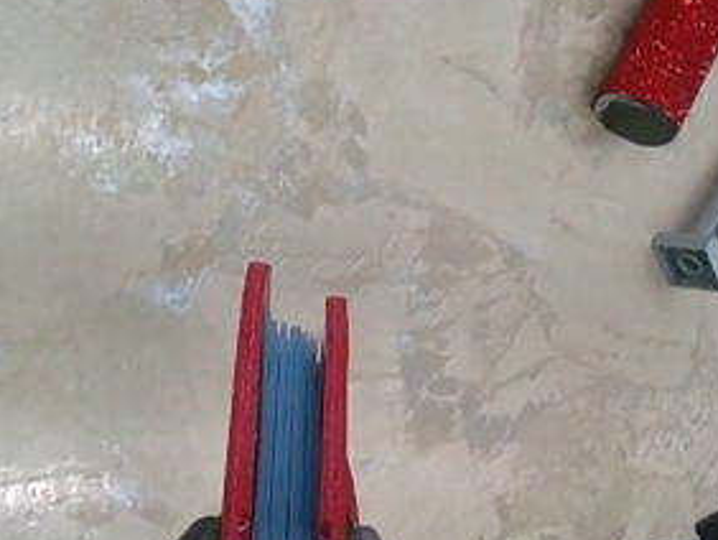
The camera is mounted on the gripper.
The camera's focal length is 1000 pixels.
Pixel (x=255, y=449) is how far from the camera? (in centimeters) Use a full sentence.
Pixel (x=255, y=449) lies at roughly 13.1 cm from the camera.
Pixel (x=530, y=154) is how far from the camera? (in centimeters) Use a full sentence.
Pixel (x=530, y=154) lies at roughly 44.5 cm from the camera.
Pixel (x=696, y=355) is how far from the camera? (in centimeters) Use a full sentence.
Pixel (x=696, y=355) lies at roughly 55.3 cm from the camera.
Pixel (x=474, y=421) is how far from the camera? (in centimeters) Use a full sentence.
Pixel (x=474, y=421) lies at roughly 43.9 cm from the camera.
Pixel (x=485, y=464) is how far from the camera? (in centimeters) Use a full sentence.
Pixel (x=485, y=464) lies at roughly 44.8 cm from the camera.
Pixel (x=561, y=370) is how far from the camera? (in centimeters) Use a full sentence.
Pixel (x=561, y=370) lies at roughly 47.5 cm from the camera.
